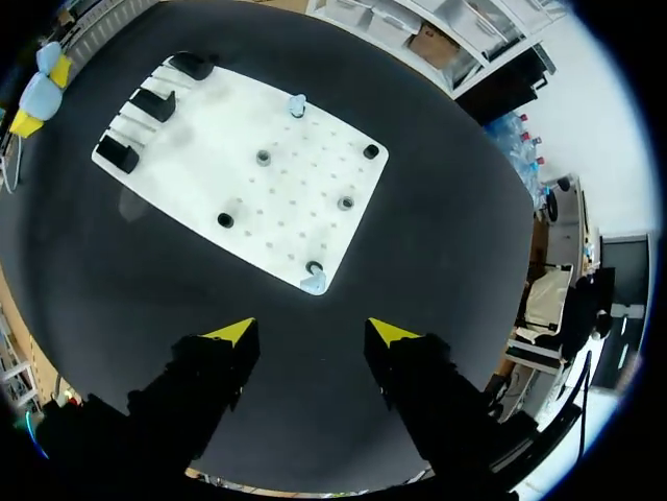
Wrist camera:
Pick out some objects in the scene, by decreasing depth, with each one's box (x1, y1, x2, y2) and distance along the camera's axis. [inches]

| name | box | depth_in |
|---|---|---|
| white plastic pegboard | [92, 59, 389, 293] | 7.0 |
| light blue plastic part | [300, 266, 326, 295] | 6.1 |
| light blue plastic part | [289, 94, 306, 118] | 6.1 |

